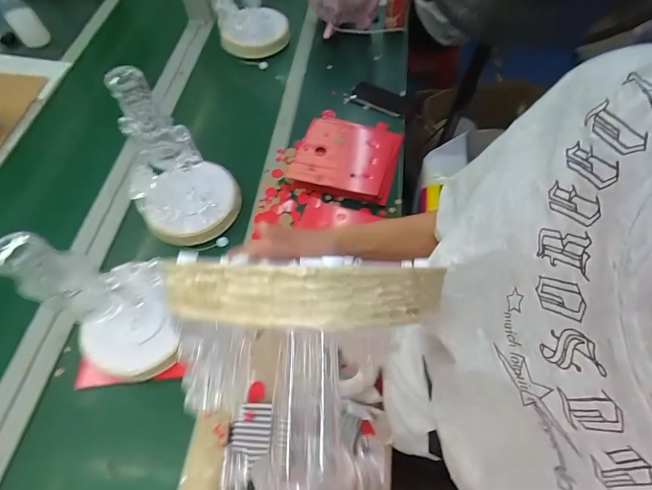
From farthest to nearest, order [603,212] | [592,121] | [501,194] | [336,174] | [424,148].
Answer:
[424,148] → [336,174] → [501,194] → [592,121] → [603,212]

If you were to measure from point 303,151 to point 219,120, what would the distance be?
576 millimetres

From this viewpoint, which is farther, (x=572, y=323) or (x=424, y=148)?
(x=424, y=148)

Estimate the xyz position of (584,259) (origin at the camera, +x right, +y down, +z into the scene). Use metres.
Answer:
(0.150, 0.008, 0.201)

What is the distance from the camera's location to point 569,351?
20.8 cm

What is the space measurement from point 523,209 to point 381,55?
38.18 inches

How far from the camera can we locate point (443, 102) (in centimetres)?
131.4

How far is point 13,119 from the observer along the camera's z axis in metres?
1.027

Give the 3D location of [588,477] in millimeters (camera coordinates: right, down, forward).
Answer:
(157, 139, 207)

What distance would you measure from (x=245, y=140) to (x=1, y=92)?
730 millimetres

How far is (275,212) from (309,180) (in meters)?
0.114

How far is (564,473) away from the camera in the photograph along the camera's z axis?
0.226m

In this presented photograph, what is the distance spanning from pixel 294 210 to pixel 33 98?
36.71 inches

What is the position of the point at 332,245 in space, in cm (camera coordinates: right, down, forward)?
(0.7, 0.0, 41.2)

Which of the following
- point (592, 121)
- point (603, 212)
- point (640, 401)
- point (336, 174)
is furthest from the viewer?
point (336, 174)

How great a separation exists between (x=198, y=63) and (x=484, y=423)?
1209 millimetres

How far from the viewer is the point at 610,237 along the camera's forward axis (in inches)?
7.42

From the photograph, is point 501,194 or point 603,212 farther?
point 501,194

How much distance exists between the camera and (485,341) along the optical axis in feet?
0.894

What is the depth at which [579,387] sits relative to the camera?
0.663ft

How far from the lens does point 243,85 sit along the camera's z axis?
1.144 meters

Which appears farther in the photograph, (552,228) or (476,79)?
(476,79)

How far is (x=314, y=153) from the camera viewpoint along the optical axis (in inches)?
33.80
